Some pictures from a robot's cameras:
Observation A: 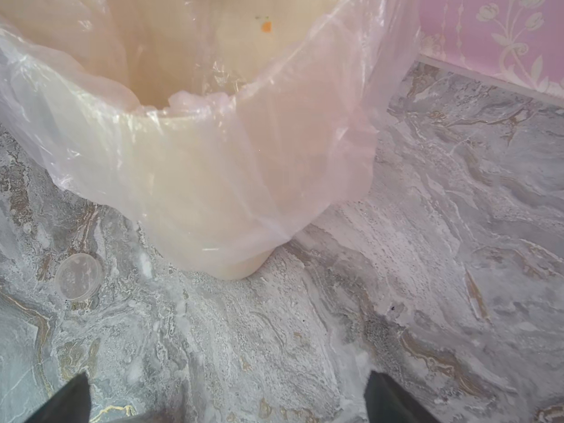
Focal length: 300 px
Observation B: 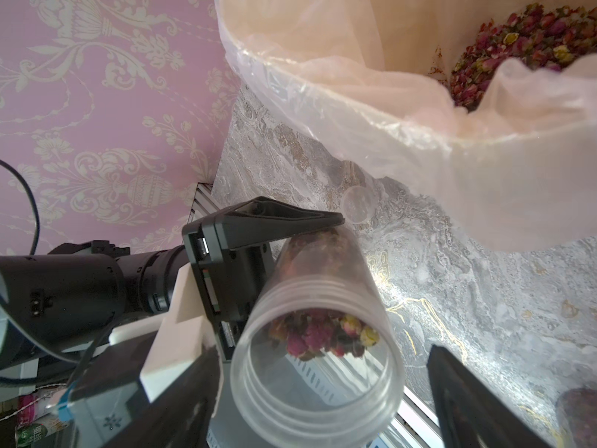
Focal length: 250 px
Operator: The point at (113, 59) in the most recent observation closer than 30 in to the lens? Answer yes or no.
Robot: yes
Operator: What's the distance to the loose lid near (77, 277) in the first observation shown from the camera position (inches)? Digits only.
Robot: 13.2
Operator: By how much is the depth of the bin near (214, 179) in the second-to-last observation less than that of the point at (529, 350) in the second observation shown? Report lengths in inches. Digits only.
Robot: 4.8
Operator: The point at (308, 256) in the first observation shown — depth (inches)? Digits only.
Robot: 14.6
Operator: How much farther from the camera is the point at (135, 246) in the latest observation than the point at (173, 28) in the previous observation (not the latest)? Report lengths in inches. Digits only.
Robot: 15.4
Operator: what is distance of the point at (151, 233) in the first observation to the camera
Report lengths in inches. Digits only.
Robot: 5.2
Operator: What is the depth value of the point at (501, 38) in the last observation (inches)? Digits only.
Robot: 9.4
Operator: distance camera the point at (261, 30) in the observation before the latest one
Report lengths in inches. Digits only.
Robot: 11.6
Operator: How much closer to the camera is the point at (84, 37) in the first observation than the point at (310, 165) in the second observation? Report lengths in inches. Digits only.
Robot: 10.8
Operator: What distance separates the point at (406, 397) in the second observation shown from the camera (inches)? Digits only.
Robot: 13.3
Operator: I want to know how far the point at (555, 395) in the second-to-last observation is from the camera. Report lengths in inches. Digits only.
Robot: 12.9
